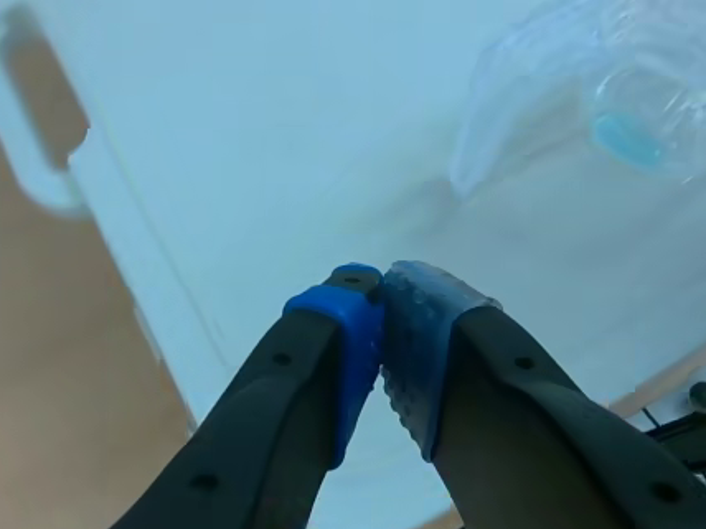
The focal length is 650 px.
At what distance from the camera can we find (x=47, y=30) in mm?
331

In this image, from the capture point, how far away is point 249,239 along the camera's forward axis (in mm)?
281

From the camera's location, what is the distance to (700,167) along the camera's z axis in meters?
0.28

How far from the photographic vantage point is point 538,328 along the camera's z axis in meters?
0.26

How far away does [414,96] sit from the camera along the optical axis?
305 mm

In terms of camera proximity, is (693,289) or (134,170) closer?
(693,289)

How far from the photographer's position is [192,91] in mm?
311

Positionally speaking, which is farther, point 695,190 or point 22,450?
point 22,450

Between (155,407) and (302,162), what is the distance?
276 mm

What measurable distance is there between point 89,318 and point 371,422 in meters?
0.34

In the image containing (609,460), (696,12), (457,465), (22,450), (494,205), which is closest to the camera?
(609,460)

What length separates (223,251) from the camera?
11.00 inches

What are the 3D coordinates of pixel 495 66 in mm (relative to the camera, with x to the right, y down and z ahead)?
(65, -90, 300)

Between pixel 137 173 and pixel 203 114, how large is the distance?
42 mm

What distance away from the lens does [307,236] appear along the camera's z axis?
281 millimetres

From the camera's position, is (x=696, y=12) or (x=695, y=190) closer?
(x=695, y=190)

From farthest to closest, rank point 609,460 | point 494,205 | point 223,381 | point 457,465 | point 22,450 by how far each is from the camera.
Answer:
point 22,450 > point 494,205 > point 223,381 > point 457,465 > point 609,460

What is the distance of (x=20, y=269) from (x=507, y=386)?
20.98 inches

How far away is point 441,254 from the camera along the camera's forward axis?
0.28 m

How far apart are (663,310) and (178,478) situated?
9.46 inches

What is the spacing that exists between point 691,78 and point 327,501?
244 millimetres

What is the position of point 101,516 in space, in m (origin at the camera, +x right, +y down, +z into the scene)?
(-0.182, 0.183, 0.456)

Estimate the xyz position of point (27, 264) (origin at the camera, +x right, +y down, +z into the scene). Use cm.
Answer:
(-27.2, 0.0, 52.9)
